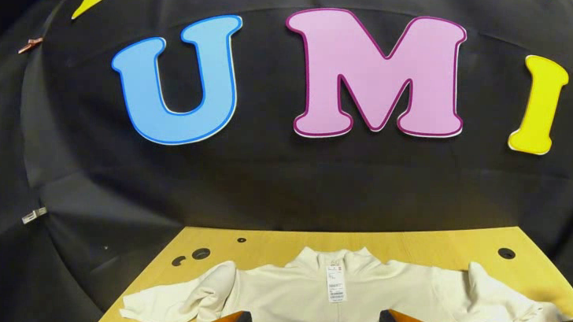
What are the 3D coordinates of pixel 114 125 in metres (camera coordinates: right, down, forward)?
(-0.460, -0.131, 0.560)

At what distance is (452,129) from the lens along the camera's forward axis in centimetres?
43.6

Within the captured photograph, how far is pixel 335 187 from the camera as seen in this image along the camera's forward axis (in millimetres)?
570

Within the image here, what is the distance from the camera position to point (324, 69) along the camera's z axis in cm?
43.7

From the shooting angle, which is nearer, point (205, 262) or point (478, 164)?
point (478, 164)

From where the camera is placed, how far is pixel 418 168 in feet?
1.642

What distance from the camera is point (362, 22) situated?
0.384 m

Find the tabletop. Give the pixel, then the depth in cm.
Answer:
(443,243), 54.2 cm

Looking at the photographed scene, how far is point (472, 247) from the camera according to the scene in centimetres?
49.6

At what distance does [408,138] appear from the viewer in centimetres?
47.0

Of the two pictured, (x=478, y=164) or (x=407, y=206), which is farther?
(x=407, y=206)

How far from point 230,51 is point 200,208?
487 mm

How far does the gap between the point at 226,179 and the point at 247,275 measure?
26.6 cm

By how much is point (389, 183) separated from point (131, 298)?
0.704 meters

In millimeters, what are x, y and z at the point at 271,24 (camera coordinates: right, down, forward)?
(-35, -299, 415)

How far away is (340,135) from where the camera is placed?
496mm

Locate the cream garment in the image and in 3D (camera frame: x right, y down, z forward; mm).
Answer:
[317, 309], at (54, 320, 403)

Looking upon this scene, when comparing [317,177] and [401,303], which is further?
[317,177]

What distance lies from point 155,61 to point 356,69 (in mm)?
414
